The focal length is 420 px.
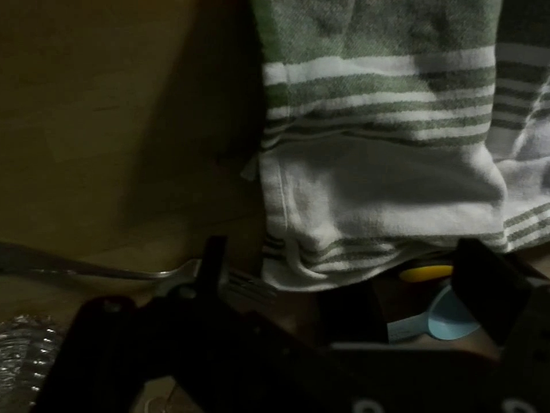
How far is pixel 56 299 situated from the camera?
0.29m

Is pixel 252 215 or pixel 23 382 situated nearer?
pixel 23 382

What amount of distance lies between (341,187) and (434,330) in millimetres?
167

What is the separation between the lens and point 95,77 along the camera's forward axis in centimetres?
23.5

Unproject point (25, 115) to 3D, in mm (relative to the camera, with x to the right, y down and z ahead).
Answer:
(-142, -52, 234)

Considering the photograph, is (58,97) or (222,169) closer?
(58,97)

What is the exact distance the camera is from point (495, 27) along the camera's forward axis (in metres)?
0.27

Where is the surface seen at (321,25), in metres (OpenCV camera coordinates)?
(0.026, -0.102, 0.239)

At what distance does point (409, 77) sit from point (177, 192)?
0.542 feet

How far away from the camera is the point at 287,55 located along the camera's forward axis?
0.23 metres

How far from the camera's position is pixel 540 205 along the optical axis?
1.201 feet

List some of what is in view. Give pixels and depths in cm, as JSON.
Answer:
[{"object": "light-blue scoop", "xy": [455, 315], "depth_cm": 36.9}, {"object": "towel", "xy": [378, 178], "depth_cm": 29.7}, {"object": "fork", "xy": [62, 266], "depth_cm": 28.0}]

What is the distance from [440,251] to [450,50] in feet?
0.51

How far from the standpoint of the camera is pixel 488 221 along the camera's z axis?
0.33 m

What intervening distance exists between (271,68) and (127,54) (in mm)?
83

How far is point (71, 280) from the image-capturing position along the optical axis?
0.29 m

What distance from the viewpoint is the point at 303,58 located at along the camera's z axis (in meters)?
0.23

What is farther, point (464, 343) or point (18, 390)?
point (464, 343)
